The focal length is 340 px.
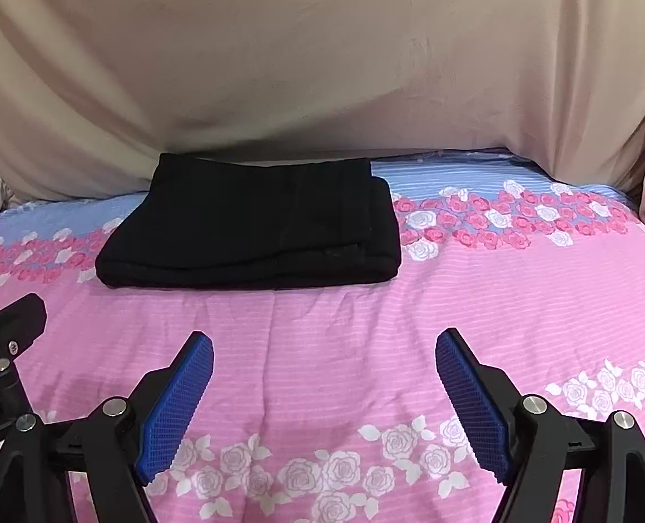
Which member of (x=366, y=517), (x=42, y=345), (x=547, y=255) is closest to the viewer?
(x=366, y=517)

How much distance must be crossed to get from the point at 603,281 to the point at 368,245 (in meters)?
0.280

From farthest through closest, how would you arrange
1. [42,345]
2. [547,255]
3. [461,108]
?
[461,108] > [547,255] > [42,345]

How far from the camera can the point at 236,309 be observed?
30.4cm

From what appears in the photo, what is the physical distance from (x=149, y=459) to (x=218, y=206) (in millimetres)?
321

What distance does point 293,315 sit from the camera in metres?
0.296

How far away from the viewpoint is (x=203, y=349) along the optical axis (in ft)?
0.359

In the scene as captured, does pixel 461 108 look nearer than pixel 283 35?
No

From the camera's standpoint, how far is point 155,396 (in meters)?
0.079

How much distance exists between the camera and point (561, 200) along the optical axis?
0.419 m

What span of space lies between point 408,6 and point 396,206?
243 millimetres

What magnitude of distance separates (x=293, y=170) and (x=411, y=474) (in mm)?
339

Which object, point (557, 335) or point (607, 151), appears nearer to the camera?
point (557, 335)

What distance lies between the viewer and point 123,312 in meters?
0.302

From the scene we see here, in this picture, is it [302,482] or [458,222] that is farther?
[458,222]

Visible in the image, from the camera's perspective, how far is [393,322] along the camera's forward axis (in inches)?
11.09

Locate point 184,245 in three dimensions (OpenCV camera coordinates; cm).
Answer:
(-13.5, -1.5, 31.9)

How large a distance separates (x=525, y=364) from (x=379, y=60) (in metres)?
0.330

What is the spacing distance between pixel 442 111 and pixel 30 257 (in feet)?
2.058

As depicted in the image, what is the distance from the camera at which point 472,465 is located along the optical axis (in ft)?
0.581

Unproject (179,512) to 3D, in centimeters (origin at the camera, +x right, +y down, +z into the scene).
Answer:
(-8.9, 15.7, 15.8)

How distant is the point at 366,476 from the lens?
0.181m

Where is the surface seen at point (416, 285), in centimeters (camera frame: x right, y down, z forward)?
(8.8, 2.2, 31.5)
